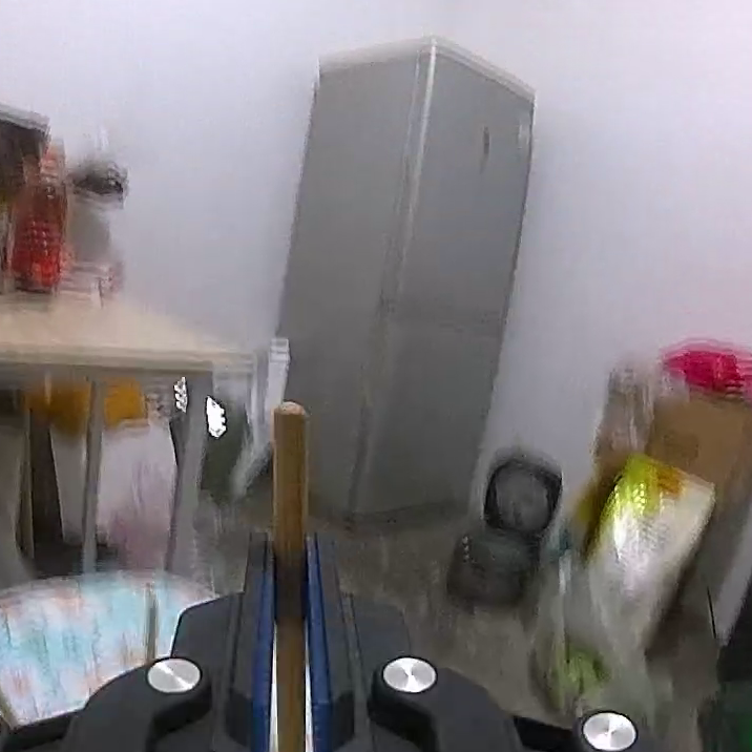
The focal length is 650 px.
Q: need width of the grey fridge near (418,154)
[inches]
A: Roughly 33.3 in
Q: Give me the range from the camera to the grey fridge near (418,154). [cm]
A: Roughly 191.6 cm
